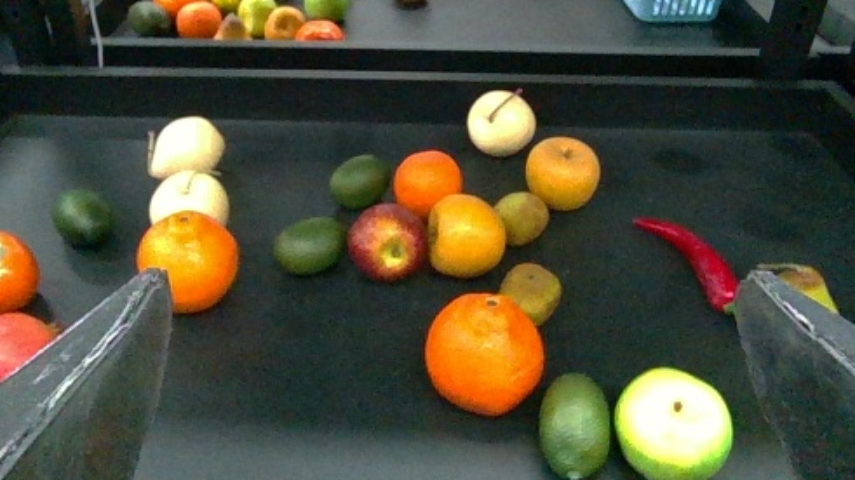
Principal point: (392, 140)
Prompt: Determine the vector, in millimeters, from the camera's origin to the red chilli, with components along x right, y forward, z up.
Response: [312, 716, -120]

